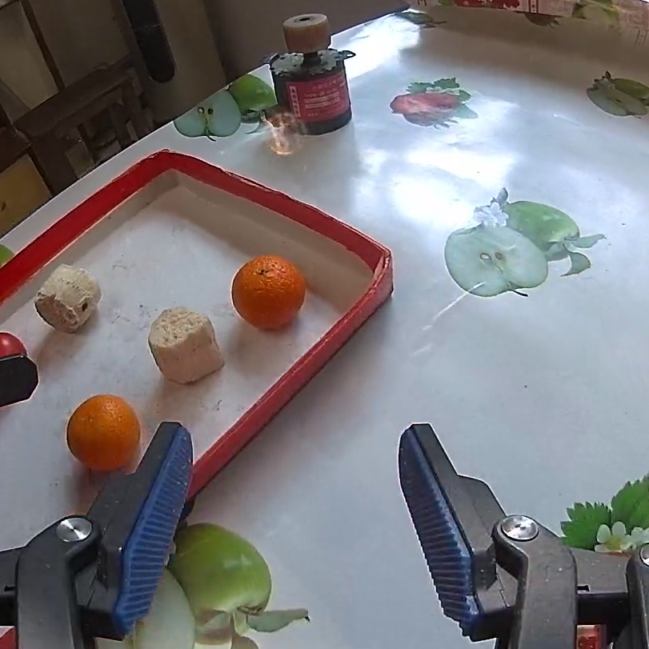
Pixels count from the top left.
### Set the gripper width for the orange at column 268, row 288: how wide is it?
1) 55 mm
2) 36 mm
2

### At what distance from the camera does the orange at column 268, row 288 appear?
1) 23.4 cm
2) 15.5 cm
1

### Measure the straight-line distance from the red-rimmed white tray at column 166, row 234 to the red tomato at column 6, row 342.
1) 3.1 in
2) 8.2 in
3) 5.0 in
3

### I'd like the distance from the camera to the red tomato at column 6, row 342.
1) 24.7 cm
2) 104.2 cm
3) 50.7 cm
1

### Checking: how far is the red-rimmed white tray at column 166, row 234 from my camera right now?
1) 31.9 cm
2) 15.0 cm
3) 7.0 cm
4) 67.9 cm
1

